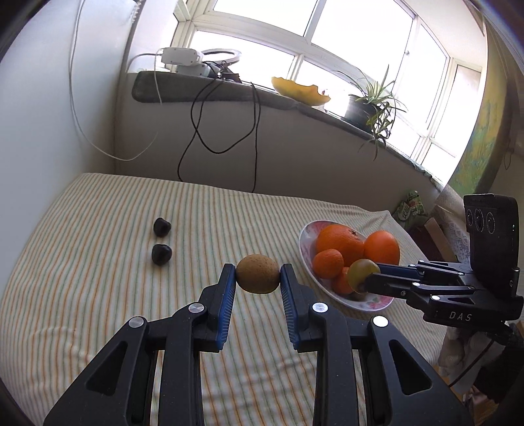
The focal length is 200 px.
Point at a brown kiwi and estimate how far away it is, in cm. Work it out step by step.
Position in the image: (258, 274)
Edges: (258, 254), (258, 294)
Apparent size = 294 - 254 = 40 px
True size ~ 2.4 cm
Depth = focal length * true size / apparent size = 200 * 2.4 / 40 = 12.0 cm
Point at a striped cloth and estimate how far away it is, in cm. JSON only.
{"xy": [98, 262], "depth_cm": 17.6}
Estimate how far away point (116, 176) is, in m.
0.301
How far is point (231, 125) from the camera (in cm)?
47.1
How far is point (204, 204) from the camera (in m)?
0.315
